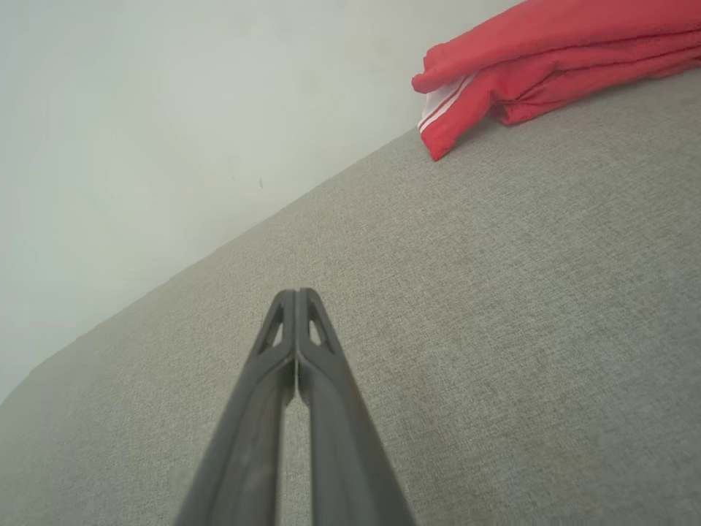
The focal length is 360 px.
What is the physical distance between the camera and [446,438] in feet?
0.519

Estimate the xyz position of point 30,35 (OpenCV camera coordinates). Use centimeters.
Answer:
(-44.3, -31.9, 45.8)

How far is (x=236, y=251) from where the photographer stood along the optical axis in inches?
16.52

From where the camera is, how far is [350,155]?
2.025ft

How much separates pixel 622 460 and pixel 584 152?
0.194m

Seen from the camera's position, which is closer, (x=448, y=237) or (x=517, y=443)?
(x=517, y=443)

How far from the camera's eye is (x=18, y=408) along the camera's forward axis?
1.294 feet

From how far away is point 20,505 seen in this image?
246 mm

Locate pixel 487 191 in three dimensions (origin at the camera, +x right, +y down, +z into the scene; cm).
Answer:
(9.5, -5.0, 26.7)

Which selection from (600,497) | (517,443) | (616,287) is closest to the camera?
(600,497)

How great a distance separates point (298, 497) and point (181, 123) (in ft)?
1.849

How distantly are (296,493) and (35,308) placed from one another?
0.811 m

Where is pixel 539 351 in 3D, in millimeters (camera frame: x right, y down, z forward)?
(86, 41, 170)

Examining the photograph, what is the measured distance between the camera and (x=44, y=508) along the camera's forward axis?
0.763 feet

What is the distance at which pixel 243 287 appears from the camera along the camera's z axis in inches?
13.04

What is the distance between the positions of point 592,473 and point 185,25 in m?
0.626

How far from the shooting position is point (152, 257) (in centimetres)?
65.4

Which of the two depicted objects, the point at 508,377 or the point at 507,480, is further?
the point at 508,377

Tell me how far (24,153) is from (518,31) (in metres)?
0.696

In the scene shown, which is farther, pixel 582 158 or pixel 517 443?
pixel 582 158

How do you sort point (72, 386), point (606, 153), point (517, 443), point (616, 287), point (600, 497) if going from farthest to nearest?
point (72, 386) > point (606, 153) > point (616, 287) > point (517, 443) > point (600, 497)

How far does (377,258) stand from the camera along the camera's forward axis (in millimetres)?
267

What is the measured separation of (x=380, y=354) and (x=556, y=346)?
3.34 inches
